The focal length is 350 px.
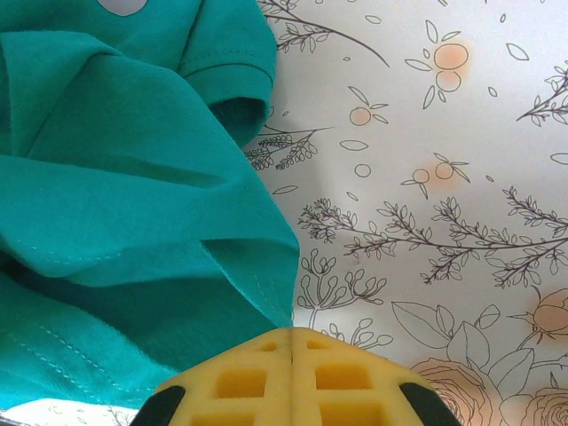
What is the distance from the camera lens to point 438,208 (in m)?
0.14

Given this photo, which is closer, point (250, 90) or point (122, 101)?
point (122, 101)

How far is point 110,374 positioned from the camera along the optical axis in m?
0.11

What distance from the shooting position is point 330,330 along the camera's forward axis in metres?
0.14

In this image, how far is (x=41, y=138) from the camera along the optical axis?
0.11 meters

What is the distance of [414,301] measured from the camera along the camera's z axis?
0.14 m

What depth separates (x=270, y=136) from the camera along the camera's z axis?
15.0cm

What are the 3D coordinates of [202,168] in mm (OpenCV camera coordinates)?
(-25, -14, 105)

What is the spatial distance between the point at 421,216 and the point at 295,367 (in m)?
0.09

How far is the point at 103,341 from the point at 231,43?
0.386 ft

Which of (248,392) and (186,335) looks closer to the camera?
(248,392)

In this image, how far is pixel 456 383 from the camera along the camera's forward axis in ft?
0.43

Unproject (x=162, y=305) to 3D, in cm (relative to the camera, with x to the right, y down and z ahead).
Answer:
(-4.2, 3.1, 11.6)

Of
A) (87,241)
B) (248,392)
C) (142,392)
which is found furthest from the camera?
(142,392)

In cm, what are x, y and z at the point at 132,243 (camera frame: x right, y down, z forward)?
(-4.2, 0.8, 9.4)

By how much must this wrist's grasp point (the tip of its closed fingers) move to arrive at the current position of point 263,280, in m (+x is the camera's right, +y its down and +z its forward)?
(-0.009, -0.014, 0.017)

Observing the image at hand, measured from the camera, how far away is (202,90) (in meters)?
0.14

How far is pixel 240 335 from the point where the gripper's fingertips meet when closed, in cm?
2.7

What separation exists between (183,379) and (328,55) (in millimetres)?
134

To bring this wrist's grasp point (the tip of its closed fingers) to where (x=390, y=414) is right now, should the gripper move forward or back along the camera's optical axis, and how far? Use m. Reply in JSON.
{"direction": "back", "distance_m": 0.037}

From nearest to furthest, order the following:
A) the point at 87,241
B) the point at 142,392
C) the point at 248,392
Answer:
the point at 248,392
the point at 87,241
the point at 142,392

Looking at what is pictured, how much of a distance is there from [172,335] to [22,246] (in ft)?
0.17

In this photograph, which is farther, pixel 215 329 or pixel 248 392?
pixel 215 329

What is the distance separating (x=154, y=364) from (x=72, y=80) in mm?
93

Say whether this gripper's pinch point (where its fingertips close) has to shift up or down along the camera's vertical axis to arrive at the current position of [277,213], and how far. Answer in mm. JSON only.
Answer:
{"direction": "up", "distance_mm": 35}

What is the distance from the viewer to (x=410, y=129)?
139 mm
